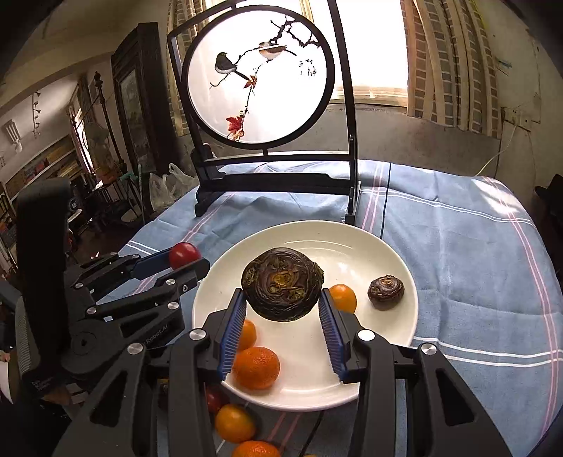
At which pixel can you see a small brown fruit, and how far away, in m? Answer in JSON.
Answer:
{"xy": [386, 287], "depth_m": 0.213}

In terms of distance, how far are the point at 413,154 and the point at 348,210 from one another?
78.9cm

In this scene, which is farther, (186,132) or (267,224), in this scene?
(186,132)

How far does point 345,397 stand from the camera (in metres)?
0.136

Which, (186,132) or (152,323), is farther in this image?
(186,132)

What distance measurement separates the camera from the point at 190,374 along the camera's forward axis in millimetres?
53

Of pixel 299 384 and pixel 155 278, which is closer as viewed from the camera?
pixel 299 384

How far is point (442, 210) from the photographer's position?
1.131 ft

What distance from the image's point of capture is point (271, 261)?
0.381 ft

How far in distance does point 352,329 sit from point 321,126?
1084 mm

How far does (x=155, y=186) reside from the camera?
1.098 metres

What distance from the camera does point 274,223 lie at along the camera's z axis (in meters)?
0.403

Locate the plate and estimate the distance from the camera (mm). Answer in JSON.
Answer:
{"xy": [351, 246], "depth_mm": 292}

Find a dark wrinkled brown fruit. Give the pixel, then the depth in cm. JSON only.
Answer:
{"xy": [281, 282], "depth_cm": 10.9}

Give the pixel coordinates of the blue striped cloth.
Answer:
[475, 246]

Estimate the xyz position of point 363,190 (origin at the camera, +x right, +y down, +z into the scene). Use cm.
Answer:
(17.9, -10.9, 45.0)

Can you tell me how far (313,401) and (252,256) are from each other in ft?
0.707

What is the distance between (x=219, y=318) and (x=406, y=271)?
0.708ft

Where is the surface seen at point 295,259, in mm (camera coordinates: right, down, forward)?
(7, 11, 117)

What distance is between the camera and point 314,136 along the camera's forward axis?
101.8 cm

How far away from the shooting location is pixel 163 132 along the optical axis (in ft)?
4.015

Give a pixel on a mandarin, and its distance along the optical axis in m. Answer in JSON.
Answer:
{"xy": [256, 367], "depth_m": 0.162}
